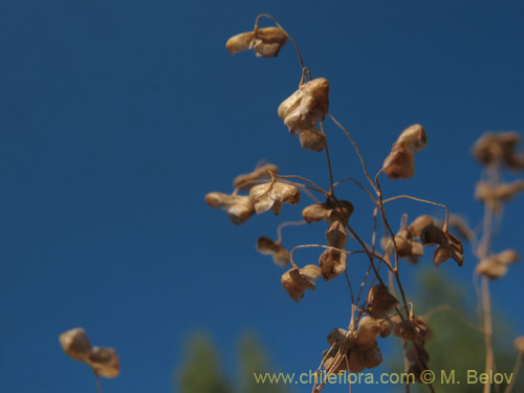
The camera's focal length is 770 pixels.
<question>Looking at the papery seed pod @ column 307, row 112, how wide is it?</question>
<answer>0.9 cm</answer>
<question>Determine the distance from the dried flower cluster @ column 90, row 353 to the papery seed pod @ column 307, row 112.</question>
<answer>5.9 cm</answer>
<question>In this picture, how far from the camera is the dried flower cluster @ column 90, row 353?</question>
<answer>14.1 cm</answer>
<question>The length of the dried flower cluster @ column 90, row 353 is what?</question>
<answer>1.3 cm</answer>
